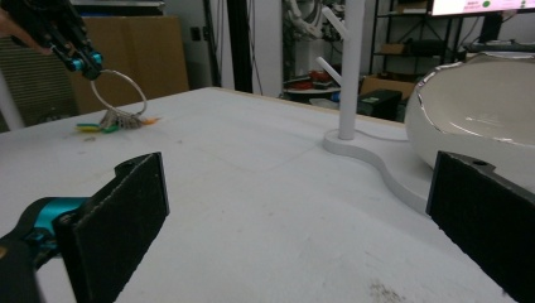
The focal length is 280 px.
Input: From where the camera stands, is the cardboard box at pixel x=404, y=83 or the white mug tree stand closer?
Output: white mug tree stand
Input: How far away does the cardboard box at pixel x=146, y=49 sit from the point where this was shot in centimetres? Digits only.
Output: 183.4
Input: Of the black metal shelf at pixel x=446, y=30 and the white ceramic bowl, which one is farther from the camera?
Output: black metal shelf
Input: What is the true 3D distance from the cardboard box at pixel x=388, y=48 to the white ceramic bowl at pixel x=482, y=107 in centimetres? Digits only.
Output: 268.7
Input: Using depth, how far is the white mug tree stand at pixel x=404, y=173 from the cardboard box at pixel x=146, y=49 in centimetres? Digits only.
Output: 196.0
